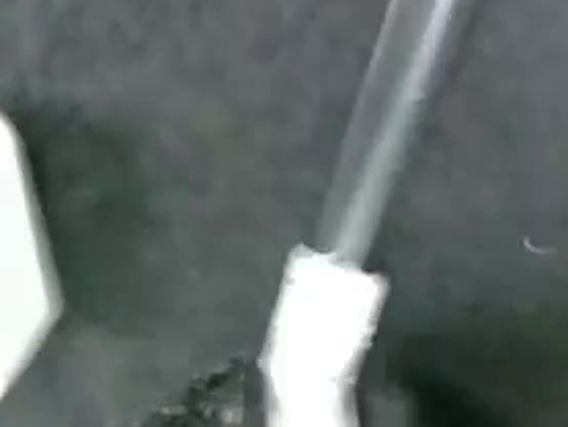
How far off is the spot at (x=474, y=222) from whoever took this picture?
Estimated at 11.0 centimeters.
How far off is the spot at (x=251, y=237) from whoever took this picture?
Estimated at 11.4 centimeters.
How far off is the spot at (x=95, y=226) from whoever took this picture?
Estimated at 11.5 centimeters.
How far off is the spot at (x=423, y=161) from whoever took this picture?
Estimated at 10.8 centimeters.
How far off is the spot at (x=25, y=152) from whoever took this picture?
Estimated at 11.2 centimeters.
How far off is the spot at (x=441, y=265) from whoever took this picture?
Estimated at 11.3 centimeters.
